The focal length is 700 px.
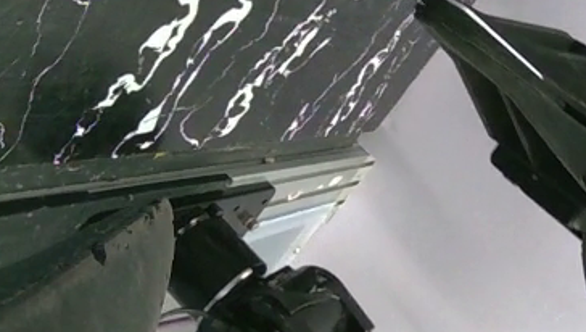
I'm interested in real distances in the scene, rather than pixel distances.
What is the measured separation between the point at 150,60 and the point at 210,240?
0.175 metres

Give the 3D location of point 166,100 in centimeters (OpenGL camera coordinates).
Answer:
(-6.7, 3.6, -38.9)

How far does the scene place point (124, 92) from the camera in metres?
0.357

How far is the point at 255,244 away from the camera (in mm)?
674

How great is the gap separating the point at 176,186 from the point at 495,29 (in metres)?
0.290

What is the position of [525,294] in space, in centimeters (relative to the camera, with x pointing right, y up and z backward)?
(23.4, -12.9, -68.1)

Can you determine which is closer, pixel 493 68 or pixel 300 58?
pixel 493 68

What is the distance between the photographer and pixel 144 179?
1.421 ft

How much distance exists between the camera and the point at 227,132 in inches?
18.50

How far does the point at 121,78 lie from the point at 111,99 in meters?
0.014

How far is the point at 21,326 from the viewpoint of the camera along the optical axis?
0.095m

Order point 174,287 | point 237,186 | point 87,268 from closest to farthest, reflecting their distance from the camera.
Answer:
1. point 87,268
2. point 174,287
3. point 237,186

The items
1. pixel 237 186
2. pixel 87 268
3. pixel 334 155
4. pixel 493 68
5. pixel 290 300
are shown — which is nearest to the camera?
pixel 87 268

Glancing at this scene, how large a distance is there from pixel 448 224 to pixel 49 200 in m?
0.441

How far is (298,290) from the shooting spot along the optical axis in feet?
1.507

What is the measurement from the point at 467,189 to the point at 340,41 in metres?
0.277

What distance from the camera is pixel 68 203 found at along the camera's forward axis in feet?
1.308

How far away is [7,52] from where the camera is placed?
283 millimetres

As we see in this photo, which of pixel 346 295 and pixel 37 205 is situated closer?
pixel 37 205

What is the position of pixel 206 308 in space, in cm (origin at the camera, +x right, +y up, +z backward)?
(-5.4, -9.3, -47.0)

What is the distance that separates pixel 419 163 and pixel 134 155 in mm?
386

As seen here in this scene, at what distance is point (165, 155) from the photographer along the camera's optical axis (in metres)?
0.432

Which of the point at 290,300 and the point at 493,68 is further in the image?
the point at 290,300
